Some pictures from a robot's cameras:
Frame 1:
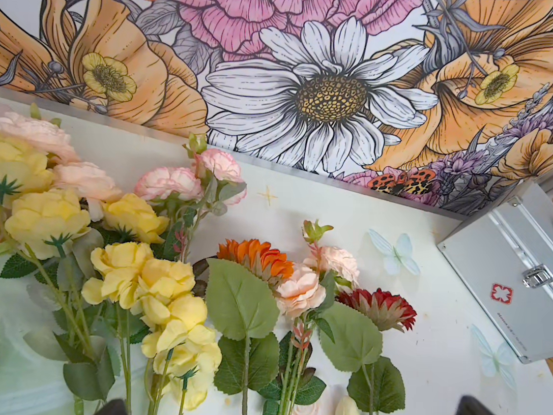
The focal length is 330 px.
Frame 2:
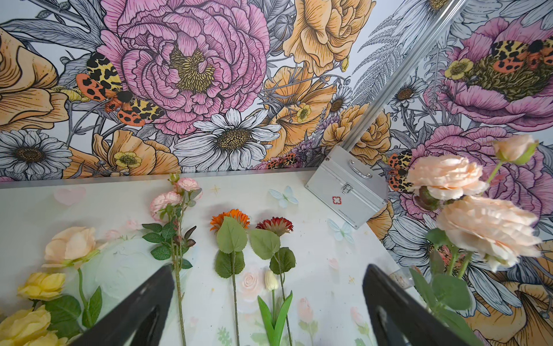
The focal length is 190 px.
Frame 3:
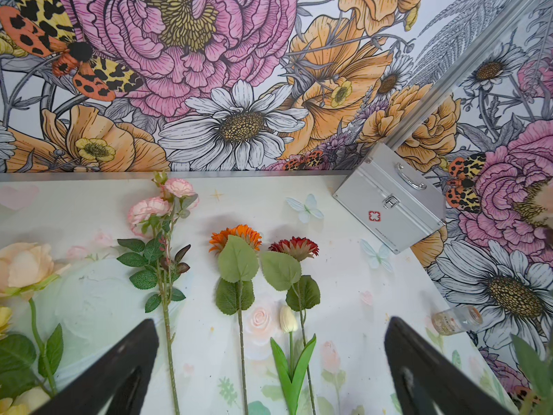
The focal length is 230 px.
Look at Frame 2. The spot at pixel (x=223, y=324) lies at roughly 39.2 cm from the camera.
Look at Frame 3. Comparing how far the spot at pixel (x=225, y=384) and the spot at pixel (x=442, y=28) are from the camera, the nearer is the spot at pixel (x=225, y=384).
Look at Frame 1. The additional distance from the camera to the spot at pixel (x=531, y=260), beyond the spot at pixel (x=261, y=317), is 19.2 cm.
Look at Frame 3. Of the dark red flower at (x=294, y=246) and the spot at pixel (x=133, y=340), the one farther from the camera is the dark red flower at (x=294, y=246).
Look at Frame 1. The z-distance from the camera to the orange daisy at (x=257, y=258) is 34.3 cm.
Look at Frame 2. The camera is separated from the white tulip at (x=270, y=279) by 46.1 cm.
